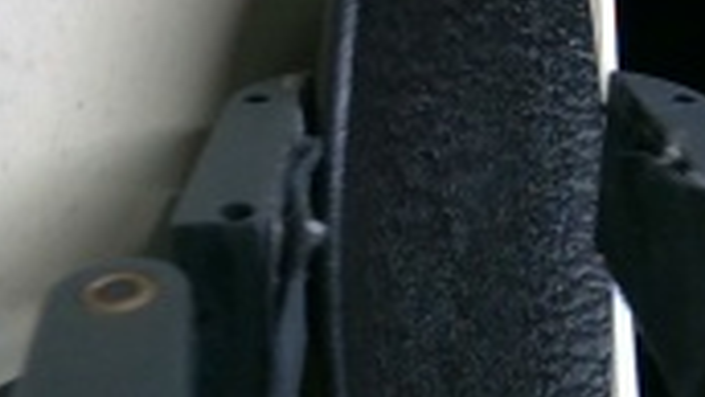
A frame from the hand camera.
| estimated depth of the surface at (x=108, y=268) | 67 mm |
| estimated depth of the plate at (x=465, y=210) | 175 mm |
| estimated depth of the surface at (x=211, y=276) | 72 mm |
| estimated depth of the surface at (x=211, y=321) | 74 mm |
